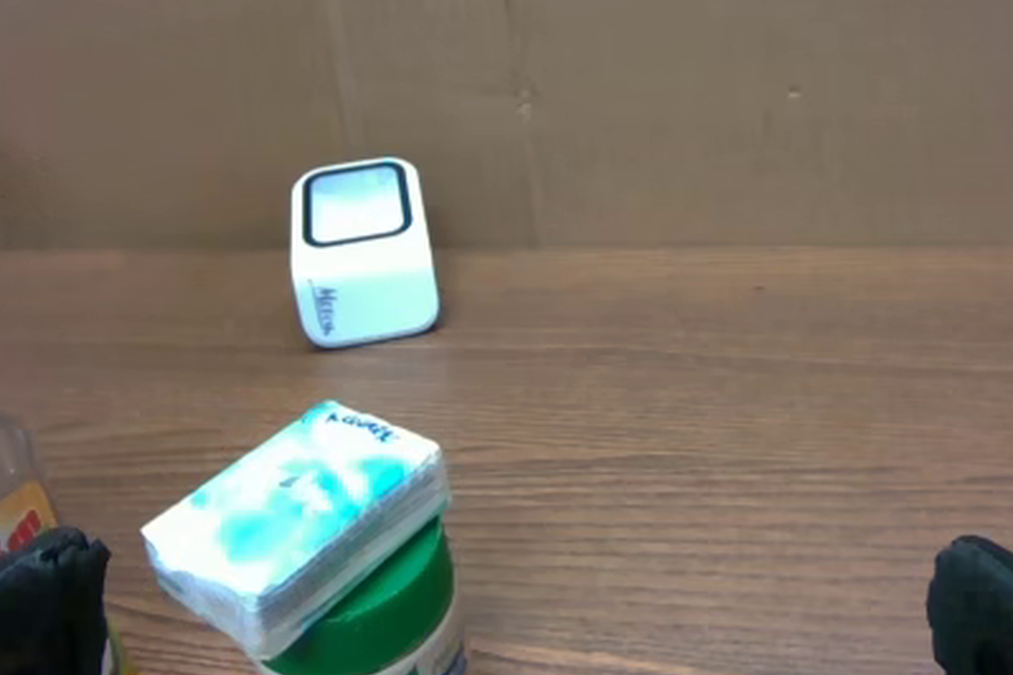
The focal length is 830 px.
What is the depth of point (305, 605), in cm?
21.7
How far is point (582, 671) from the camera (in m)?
0.30
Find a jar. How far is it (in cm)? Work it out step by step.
Location: (369, 673)
Opposite edges: (277, 656), (460, 625)
Size in the image = sqrt((460 - 277)**2 + (656 - 625)**2) = 186 px
Physical size ~ 5.7 cm
Distance = focal length * physical size / size in the image = 830 * 5.7 / 186 = 25.4 cm
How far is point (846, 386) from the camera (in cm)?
44.1
